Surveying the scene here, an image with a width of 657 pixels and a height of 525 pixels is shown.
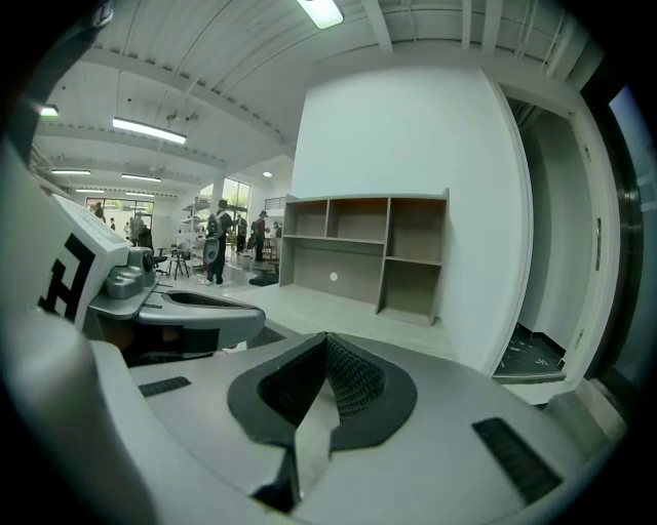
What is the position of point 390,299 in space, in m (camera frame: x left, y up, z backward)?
(-0.311, -0.210, -0.759)

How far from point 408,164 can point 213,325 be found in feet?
3.114

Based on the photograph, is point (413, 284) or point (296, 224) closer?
point (413, 284)

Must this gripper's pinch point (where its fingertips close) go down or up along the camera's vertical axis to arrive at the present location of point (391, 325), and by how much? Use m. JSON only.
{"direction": "down", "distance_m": 0.219}

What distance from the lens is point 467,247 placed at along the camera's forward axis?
1.950 feet

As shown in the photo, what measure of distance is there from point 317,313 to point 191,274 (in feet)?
13.060

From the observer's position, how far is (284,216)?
2.987ft

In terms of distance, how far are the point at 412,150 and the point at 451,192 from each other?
304 millimetres

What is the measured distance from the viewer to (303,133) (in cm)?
97.0

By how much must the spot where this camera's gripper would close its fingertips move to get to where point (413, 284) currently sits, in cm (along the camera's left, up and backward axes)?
(-41.5, -7.1, -60.1)

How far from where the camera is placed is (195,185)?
378.8cm

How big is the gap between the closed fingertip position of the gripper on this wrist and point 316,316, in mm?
561

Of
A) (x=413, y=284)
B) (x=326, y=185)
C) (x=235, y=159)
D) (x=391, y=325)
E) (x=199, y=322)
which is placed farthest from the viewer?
(x=235, y=159)

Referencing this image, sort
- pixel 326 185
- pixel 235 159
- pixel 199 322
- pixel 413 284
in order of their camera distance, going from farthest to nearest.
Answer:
1. pixel 235 159
2. pixel 326 185
3. pixel 413 284
4. pixel 199 322

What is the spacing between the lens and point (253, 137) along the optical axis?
213.4 centimetres

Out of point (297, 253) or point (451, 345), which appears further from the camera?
point (297, 253)

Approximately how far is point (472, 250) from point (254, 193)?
4.930 m

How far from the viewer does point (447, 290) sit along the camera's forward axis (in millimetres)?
648

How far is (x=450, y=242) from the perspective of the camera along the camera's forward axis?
2.085 feet

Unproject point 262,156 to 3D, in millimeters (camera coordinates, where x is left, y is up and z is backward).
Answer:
(1379, 2085, -2629)

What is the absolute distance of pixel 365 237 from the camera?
82.2cm

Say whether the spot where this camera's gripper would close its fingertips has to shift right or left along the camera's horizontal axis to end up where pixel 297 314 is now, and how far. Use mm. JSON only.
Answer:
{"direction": "left", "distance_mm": 136}

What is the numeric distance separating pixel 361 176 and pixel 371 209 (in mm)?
205

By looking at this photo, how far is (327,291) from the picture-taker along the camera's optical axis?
37.03 inches

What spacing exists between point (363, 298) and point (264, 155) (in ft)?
10.699

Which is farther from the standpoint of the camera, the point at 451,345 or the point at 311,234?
the point at 311,234

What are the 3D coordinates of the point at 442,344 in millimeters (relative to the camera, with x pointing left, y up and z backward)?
(-398, -301, -438)
